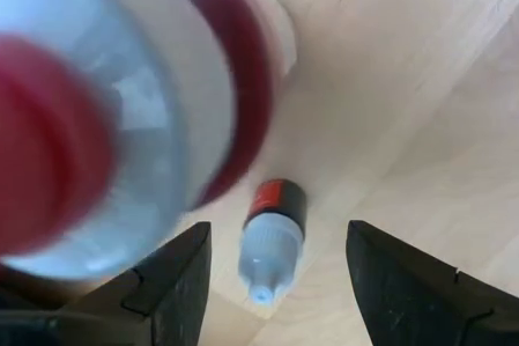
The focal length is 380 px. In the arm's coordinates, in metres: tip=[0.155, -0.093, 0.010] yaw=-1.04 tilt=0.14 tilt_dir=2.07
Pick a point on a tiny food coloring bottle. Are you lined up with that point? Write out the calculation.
Tiny food coloring bottle: pixel (275, 221)
Spot straight below the gripper: (267, 237)
Gap right in the picture ≈ 0.002 m
Gap up in the picture ≈ 0.008 m
Picture right, in the arm's axes = (cos(yaw), sin(yaw)) = (cos(-1.04), sin(-1.04)) = (0.506, -0.862)
Picture up, in the arm's axes = (-sin(yaw), cos(yaw)) = (0.862, 0.506)
Move = gap right × picture right + gap up × picture up = 0.002 × (0.506, -0.862) + 0.008 × (0.862, 0.506) = (0.008, 0.002) m
Goal = tip + move = (0.155, -0.093) + (0.008, 0.002) = (0.163, -0.091) m
Length of the move = √(0.008² + 0.002²) = 0.008 m
Lined up (within 0.02 m)? 0.008 < 0.02, so yes
